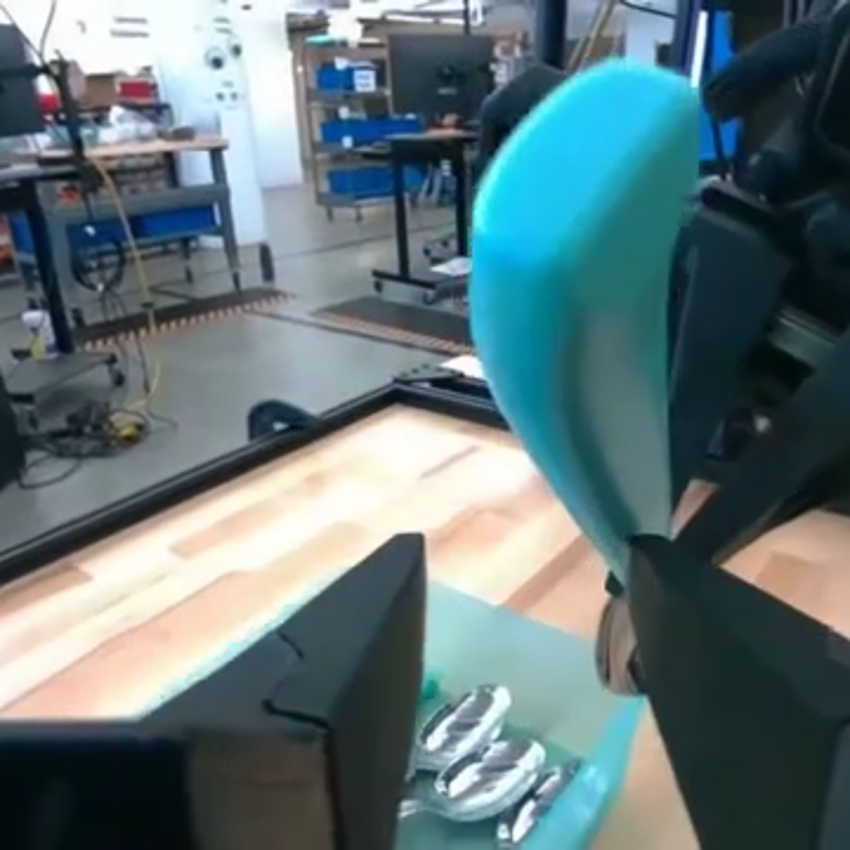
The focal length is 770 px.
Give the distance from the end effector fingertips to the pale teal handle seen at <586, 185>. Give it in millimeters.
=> 53 millimeters
